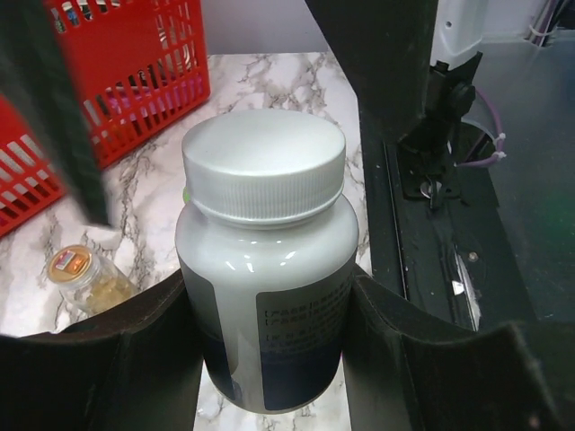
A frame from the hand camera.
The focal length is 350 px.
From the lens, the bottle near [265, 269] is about 3.1 in away.
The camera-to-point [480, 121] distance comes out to 20.4 in.
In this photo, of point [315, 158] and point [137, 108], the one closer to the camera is point [315, 158].
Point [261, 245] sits 3.1 in from the camera.
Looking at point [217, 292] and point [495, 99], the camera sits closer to point [217, 292].
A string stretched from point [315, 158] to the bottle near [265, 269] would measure 1.1 in.
